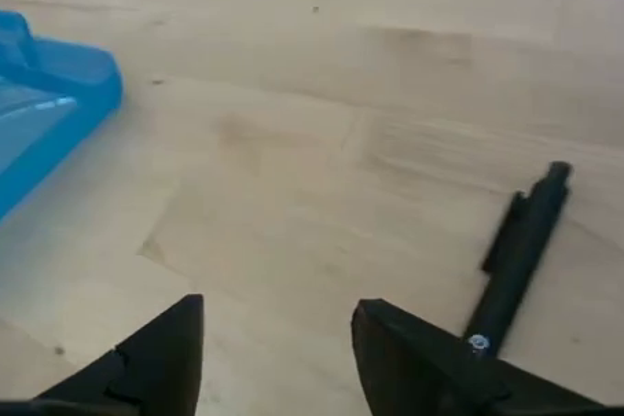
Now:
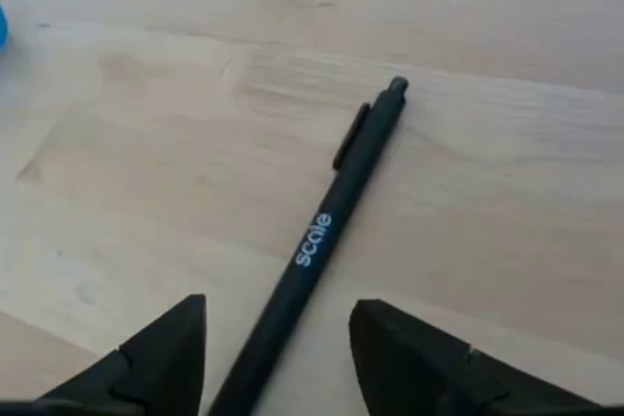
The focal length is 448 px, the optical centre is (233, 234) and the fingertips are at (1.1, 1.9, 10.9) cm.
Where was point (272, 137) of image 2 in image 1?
[406, 223]
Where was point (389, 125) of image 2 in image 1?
[551, 220]
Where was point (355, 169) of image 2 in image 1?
[514, 273]
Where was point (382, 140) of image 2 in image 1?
[544, 238]
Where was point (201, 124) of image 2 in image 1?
[325, 202]
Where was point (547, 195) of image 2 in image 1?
out of view
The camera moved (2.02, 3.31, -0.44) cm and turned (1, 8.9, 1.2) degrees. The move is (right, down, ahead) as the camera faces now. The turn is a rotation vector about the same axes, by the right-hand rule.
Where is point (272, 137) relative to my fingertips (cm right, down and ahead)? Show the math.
In image 1: (406, 223)
Lens distortion: small
With the camera's turn undone = (406, 223) rotated by (-1, -8.9, -1.2) degrees = (330, 228)
Parallax in y = 228 − 137 = 91 px
Pixels from centre = 228 − 234 = -6 px
Depth = (focal length × move down − pixels from centre × move ahead) / parallax = (448 × 3.31 − (-6) × (-0.44)) / 91 = (1482.88 − 2.64) / 91 = 1480.24 / 91 = 16.3 cm
Right of the camera = (x − centre x) × depth / focal length = (272 − 233) × 16.3 / 448 = 1.4 cm
Down from the camera = (y − centre y) × depth / focal length = (137 − 234) × 16.3 / 448 = -3.5 cm
Offset = (right, down, depth) − fingertips = (1.4, -3.5, 16.3) − (1.1, 1.9, 10.9) = (0.3, -5.4, 5.4) cm
If I closed now, would that point be between the fingertips? no
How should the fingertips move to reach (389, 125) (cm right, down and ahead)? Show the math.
In image 1: (551, 220)
Lens distortion: small
With the camera's turn undone = (551, 220) rotated by (-1, -8.9, -1.2) degrees = (456, 223)
Parallax in y = 223 − 125 = 98 px
Pixels from centre = 223 − 234 = -11 px
Depth = (focal length × move down − pixels from centre × move ahead) / parallax = (448 × 3.31 − (-11) × (-0.44)) / 98 = (1482.88 − 4.84) / 98 = 1478.04 / 98 = 15.1 cm
Right of the camera = (x − centre x) × depth / focal length = (389 − 233) × 15.1 / 448 = 5.3 cm
Down from the camera = (y − centre y) × depth / focal length = (125 − 234) × 15.1 / 448 = -3.7 cm
Offset = (right, down, depth) − fingertips = (5.3, -3.7, 15.1) − (1.1, 1.9, 10.9) = (4.2, -5.6, 4.2) cm
If I closed now, would that point be between the fingertips? no
